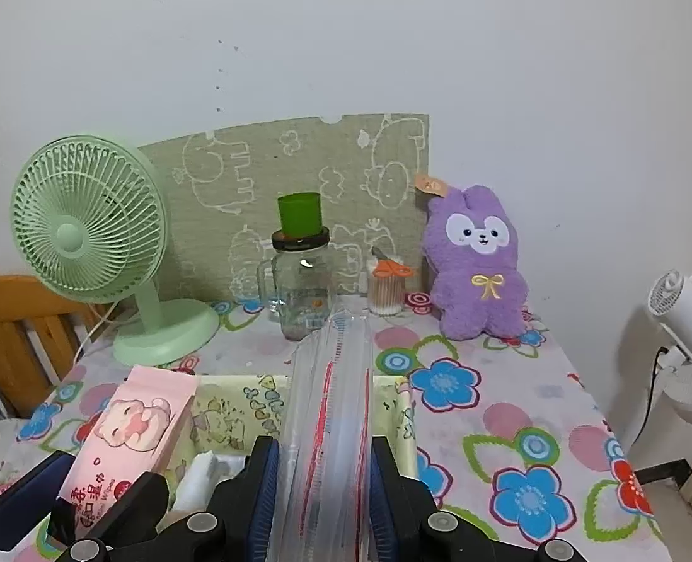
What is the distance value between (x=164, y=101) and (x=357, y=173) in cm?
32.0

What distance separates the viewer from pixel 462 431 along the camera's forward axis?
345mm

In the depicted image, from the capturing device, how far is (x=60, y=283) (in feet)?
1.247

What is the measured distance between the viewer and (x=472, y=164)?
1.821 feet

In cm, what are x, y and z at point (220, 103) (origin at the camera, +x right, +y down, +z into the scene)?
(-17.8, -27.4, 51.8)

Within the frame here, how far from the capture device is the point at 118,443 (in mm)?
123

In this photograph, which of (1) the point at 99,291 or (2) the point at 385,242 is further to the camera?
(2) the point at 385,242

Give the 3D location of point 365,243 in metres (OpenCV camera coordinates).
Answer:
(0.030, -0.059, 0.608)

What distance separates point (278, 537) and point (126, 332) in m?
0.540

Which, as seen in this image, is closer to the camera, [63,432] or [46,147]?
[46,147]

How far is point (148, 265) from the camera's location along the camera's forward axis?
0.417m

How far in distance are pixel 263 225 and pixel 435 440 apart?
1.352 ft

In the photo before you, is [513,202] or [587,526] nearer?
[587,526]

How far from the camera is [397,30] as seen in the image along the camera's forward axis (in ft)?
1.557

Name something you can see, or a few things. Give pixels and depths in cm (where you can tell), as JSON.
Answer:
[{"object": "flowered cloth", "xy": [512, 454], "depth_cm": 31.1}, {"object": "clear plastic zip bag", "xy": [323, 454]}]

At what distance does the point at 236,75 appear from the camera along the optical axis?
50.1 centimetres

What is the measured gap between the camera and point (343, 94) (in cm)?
51.8

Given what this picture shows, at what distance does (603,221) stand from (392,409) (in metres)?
0.560
